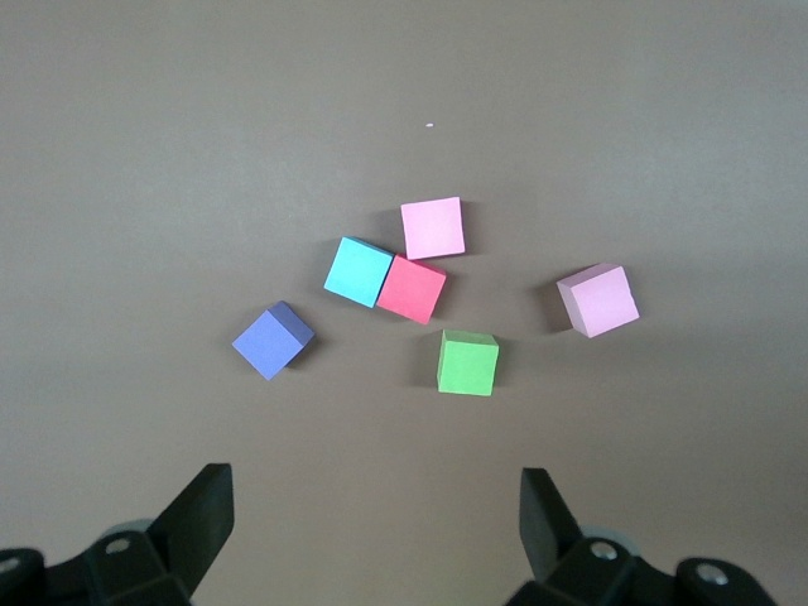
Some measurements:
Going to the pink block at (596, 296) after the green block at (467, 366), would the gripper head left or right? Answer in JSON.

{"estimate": "right"}

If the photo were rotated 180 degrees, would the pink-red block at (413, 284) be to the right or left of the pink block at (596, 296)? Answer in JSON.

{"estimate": "right"}

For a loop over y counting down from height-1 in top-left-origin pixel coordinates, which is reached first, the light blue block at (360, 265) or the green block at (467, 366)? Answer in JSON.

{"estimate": "the green block"}

